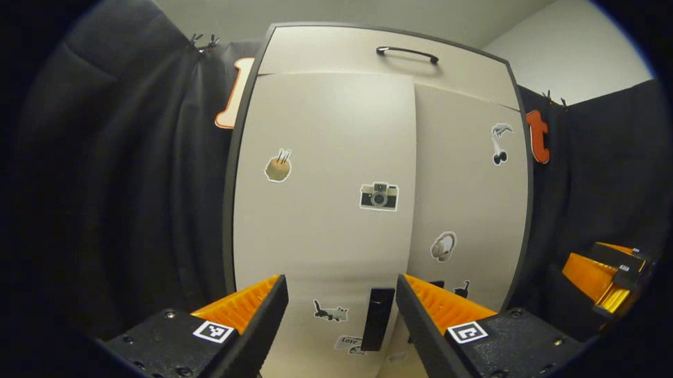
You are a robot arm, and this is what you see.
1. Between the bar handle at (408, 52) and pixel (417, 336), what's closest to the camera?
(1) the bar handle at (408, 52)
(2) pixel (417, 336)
2
